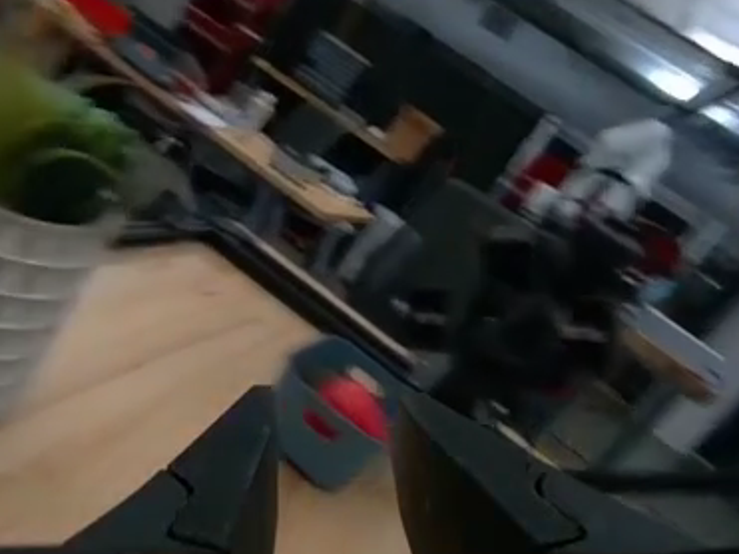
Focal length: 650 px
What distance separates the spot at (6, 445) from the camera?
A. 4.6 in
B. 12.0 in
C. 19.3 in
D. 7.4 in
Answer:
B.
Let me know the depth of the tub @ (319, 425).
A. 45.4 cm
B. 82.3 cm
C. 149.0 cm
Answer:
A.
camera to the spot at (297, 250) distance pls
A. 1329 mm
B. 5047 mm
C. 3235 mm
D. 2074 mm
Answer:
C.
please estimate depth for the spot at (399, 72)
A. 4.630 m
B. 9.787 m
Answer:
A.
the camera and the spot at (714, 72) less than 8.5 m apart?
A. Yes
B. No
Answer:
A.
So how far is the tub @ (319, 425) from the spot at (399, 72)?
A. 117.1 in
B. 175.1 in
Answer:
B.
